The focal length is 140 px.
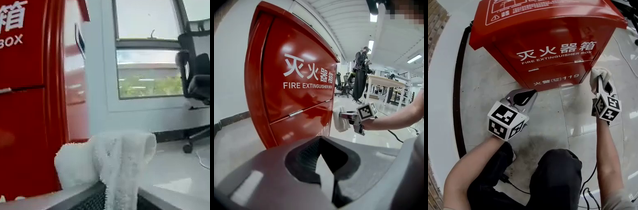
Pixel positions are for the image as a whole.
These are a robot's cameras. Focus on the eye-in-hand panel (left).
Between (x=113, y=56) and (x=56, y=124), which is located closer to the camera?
(x=56, y=124)

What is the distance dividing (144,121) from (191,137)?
16.56 inches

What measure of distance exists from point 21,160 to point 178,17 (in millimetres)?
2065

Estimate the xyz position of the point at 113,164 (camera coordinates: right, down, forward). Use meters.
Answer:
(0.005, 0.043, 0.093)

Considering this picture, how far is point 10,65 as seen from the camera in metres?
0.15

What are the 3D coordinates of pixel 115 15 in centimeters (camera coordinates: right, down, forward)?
(9.9, -103.5, 145.7)

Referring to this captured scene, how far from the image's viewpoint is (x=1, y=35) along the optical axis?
14.7 centimetres

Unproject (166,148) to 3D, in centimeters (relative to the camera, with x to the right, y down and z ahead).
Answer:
(43.3, 31.0, 89.0)

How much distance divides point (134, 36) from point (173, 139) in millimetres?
1191

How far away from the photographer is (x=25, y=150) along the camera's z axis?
0.15 metres

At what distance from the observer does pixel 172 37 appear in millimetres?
1493

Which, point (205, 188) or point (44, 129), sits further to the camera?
point (205, 188)

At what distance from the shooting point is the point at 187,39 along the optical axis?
1.14 metres

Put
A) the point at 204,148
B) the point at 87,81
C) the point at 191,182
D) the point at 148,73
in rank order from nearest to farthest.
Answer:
the point at 191,182, the point at 204,148, the point at 87,81, the point at 148,73

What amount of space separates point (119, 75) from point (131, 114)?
1.827ft

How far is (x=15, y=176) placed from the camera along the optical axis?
0.484ft

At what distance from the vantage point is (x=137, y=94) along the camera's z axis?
1.47m

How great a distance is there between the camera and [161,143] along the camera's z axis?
105.3 centimetres

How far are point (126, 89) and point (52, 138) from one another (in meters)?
1.37

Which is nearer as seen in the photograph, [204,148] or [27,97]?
[27,97]

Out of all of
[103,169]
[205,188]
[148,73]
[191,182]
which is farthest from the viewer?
[148,73]

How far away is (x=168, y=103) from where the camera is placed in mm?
1106

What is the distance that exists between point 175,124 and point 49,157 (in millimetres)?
1160
